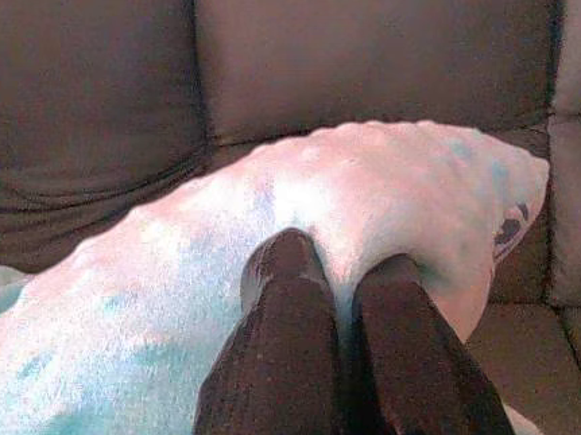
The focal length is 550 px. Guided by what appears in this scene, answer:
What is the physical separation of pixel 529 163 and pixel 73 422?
16.7 centimetres

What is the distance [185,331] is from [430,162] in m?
0.084

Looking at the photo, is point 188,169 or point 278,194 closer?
point 278,194

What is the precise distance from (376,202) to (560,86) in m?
0.768

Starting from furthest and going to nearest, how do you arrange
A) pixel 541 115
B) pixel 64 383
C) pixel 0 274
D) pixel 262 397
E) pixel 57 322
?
pixel 541 115 > pixel 0 274 > pixel 57 322 > pixel 64 383 > pixel 262 397

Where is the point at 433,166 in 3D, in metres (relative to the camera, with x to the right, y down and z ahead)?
(0.038, -0.013, 0.148)

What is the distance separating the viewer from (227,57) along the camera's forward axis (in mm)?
847

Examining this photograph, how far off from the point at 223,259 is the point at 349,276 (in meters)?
0.038

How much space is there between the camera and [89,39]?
84.5 centimetres

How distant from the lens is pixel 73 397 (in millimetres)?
90

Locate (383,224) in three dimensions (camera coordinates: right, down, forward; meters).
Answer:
(0.017, 0.001, 0.099)

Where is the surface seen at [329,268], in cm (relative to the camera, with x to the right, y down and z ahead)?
(0.7, 0.9, 9.3)

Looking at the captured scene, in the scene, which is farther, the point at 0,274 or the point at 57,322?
the point at 0,274

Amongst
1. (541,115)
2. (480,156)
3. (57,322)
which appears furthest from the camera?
(541,115)

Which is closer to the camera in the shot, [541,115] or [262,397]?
[262,397]

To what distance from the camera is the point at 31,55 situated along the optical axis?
855 mm

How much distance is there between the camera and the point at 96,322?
0.351 feet

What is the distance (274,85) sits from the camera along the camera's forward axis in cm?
83.2

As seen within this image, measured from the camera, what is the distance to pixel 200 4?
846mm

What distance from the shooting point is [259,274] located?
0.090m

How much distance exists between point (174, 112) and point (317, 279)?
850 millimetres

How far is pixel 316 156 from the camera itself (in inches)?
5.50
